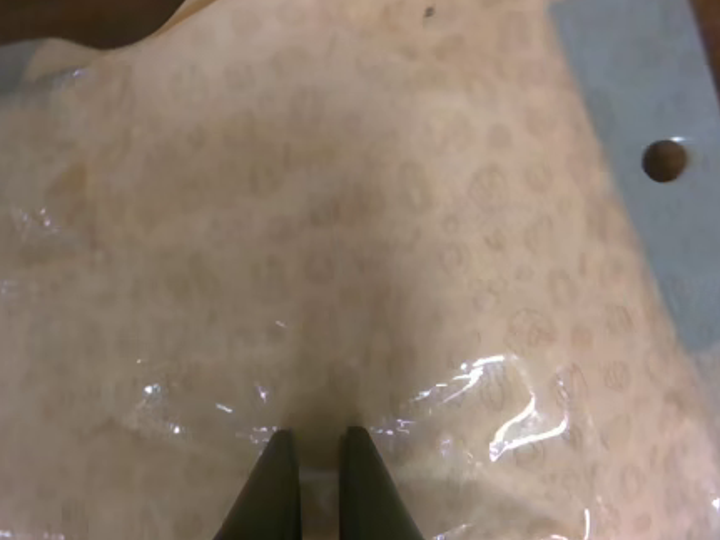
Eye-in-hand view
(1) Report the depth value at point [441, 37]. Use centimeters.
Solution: 11.1
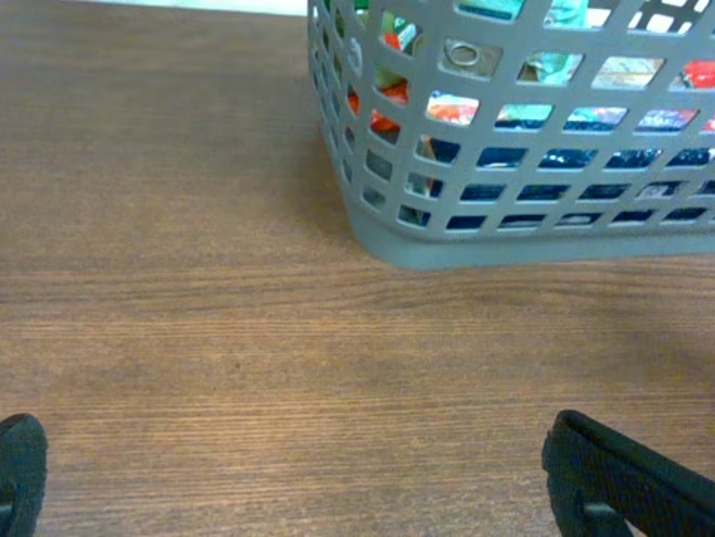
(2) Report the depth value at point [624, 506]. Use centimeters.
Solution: 7.4
